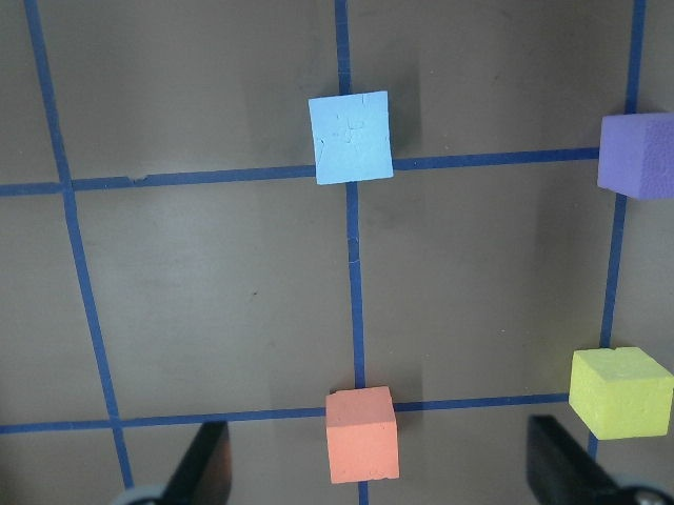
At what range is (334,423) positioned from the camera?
0.432 m

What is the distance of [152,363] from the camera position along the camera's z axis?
0.471m

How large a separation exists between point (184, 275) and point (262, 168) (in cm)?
12.2

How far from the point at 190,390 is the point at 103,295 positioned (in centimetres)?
12.3

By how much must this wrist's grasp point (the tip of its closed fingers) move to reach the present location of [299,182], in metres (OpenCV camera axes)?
(-0.046, -0.118, 0.264)

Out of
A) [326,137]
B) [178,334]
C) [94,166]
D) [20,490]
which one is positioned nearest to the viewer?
[326,137]

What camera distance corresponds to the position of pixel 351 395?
472 millimetres

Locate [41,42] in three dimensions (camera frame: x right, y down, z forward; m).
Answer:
(-0.238, -0.168, 0.389)

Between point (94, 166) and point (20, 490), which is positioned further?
point (20, 490)

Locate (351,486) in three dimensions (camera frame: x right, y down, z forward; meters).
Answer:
(0.013, 0.246, 0.514)

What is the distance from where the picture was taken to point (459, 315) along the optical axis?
461mm

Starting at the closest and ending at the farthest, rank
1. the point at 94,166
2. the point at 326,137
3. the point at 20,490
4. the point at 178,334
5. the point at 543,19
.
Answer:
the point at 326,137 < the point at 543,19 < the point at 94,166 < the point at 178,334 < the point at 20,490

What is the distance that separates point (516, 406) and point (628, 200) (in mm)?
223

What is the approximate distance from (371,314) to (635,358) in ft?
0.809

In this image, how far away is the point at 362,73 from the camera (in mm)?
400

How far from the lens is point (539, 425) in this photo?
0.448ft

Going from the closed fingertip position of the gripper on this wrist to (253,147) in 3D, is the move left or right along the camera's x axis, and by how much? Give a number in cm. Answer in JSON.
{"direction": "left", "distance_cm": 8.4}

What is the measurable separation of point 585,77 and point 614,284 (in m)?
0.190

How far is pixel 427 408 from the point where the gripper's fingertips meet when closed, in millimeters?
351

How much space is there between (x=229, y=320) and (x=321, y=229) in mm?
123

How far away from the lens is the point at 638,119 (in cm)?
36.7

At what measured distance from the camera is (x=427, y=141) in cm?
41.6

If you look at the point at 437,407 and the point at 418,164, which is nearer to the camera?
the point at 418,164

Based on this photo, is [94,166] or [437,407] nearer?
[94,166]

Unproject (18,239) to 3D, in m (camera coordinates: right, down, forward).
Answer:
(-0.286, -0.012, 0.434)

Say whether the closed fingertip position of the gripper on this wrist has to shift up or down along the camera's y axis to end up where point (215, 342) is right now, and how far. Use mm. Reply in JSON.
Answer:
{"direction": "down", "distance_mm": 28}

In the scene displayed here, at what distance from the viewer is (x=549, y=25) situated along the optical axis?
391mm
